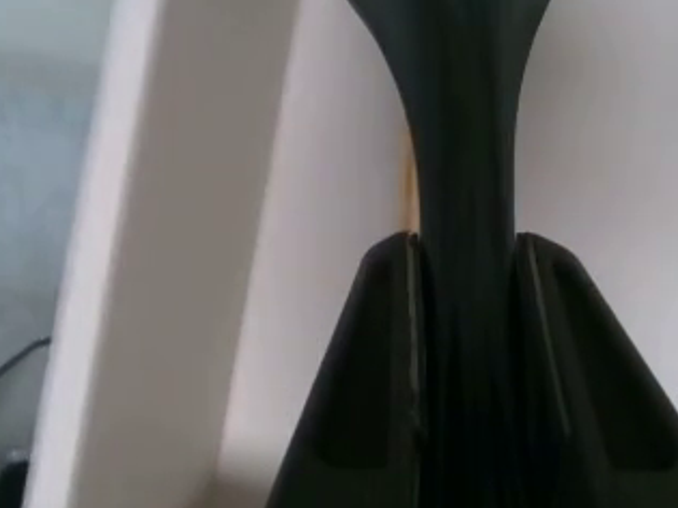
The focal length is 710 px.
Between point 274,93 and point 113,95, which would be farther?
point 274,93

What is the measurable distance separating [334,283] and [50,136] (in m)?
0.647

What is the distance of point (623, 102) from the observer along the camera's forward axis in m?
0.350

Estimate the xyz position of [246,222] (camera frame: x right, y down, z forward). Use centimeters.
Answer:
(-4.9, -1.7, 39.0)

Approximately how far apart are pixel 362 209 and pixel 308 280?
0.166 ft

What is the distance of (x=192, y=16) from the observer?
0.997 feet

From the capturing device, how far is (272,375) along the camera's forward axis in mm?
407

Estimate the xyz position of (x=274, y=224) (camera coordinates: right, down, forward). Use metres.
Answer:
(-0.035, -0.016, 0.405)

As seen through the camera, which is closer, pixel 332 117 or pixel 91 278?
pixel 91 278

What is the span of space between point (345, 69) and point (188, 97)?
0.111 m

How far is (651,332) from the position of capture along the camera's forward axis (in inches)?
13.61

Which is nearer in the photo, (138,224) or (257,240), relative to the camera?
(138,224)

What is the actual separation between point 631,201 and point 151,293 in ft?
0.779

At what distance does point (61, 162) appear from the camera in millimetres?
913

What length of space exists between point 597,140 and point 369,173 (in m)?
0.123

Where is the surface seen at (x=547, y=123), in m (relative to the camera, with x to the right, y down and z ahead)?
(0.110, -0.069, 0.361)

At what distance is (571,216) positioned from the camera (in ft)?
1.171

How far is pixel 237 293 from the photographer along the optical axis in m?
0.397

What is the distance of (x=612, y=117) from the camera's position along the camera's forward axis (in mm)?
352

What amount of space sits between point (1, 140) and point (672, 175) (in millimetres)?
845

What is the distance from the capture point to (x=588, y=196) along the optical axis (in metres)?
0.355
